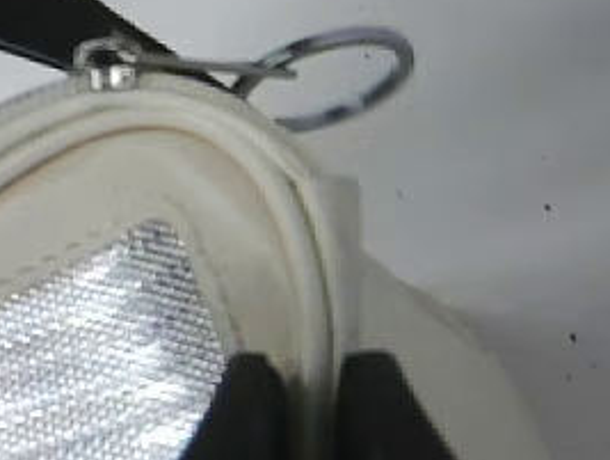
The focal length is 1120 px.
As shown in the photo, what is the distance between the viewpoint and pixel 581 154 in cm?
23.5

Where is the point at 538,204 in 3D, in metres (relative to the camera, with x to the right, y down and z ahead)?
(0.049, -0.005, 0.235)

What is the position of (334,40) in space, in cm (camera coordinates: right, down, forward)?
(0.7, -4.6, 26.9)

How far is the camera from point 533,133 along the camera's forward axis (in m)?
0.241

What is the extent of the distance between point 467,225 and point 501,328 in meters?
0.024

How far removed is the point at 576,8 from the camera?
24.6 centimetres

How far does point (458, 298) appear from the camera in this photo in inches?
9.30

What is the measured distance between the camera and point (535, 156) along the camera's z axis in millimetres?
239

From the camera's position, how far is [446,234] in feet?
0.793

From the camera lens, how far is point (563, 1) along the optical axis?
0.813ft

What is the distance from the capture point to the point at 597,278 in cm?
22.6

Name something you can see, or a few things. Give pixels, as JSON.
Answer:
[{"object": "zipper", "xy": [113, 67]}]
